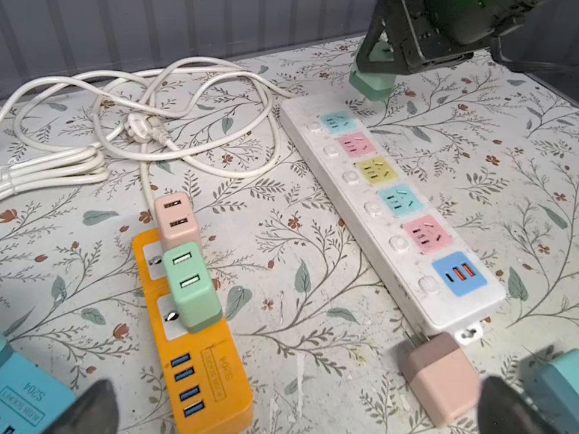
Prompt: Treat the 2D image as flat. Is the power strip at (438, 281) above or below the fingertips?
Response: above

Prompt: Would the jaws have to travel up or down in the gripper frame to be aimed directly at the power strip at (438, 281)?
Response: down

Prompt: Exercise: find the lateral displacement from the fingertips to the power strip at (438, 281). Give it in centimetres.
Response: right 11.8 centimetres

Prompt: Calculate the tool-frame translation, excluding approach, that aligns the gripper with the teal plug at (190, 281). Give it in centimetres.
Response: left 6.6 centimetres / down 9.0 centimetres

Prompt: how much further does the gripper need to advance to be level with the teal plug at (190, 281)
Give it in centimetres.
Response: 14.3 centimetres

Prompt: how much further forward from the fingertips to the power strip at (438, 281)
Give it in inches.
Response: 7.6 inches

